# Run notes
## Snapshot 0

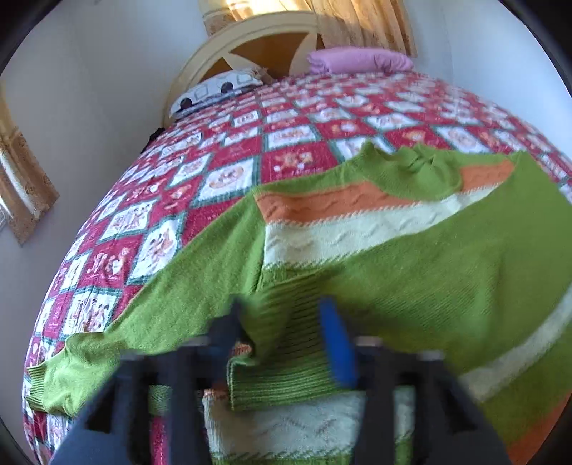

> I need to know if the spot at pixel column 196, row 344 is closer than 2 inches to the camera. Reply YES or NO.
NO
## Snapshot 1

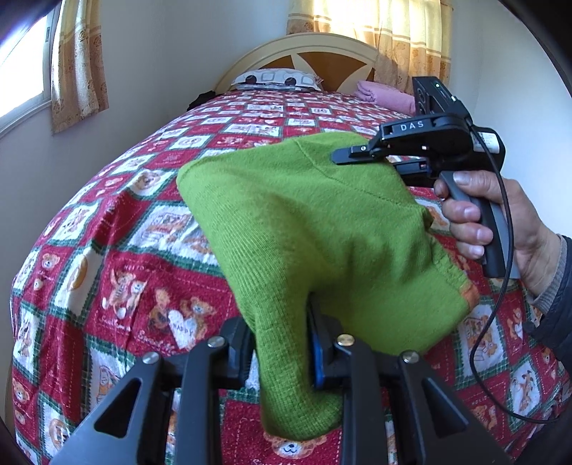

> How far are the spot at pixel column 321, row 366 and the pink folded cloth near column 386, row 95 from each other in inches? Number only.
56.0
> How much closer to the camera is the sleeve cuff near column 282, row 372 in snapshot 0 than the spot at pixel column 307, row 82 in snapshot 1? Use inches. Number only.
37.1
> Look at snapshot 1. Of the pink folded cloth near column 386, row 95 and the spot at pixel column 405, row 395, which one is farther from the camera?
pink folded cloth near column 386, row 95
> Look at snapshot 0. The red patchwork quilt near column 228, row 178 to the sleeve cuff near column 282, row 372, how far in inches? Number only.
8.8
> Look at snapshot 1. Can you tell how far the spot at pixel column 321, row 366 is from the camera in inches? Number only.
2.7
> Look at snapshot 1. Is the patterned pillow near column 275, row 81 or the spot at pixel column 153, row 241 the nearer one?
spot at pixel column 153, row 241
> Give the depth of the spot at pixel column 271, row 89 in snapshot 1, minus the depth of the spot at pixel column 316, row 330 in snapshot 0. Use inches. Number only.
38.5
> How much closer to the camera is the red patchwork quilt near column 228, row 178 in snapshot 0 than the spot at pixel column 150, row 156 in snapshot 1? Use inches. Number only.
3.3
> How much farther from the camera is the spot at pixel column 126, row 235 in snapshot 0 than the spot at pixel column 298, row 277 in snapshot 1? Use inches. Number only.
6.6
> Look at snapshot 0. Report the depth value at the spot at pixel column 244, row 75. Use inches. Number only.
33.1
